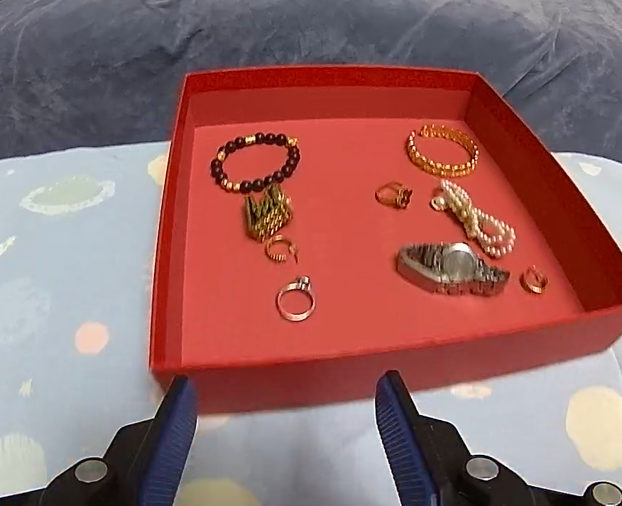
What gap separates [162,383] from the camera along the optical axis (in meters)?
0.153

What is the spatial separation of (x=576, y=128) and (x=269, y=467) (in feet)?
2.906

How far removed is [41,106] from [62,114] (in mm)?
49

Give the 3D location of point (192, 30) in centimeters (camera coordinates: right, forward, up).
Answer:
(-19.5, 65.8, 37.8)

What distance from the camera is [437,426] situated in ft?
0.299

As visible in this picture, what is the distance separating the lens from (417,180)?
0.994ft

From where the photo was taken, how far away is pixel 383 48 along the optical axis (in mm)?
690

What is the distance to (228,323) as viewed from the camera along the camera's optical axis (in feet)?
0.713

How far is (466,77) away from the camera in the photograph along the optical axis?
1.091 ft

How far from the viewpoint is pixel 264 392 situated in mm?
170

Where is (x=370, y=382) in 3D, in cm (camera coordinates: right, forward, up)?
(2.5, 17.8, -5.4)

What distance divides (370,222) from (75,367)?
0.190 metres

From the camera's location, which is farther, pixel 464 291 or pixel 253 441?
pixel 464 291

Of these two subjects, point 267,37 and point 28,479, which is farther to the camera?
point 267,37

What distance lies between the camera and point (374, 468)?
0.172 m

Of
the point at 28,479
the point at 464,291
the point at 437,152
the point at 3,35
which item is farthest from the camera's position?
the point at 3,35

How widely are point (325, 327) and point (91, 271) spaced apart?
0.455 feet

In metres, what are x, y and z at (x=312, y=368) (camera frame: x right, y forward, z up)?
(0.001, 0.158, -0.042)

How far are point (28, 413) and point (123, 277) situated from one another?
0.308 feet

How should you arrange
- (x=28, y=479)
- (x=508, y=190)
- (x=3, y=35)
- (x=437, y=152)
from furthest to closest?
(x=3, y=35)
(x=437, y=152)
(x=508, y=190)
(x=28, y=479)

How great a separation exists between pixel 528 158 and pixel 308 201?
0.160m

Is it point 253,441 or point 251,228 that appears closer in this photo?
point 253,441

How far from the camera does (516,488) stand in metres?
0.068
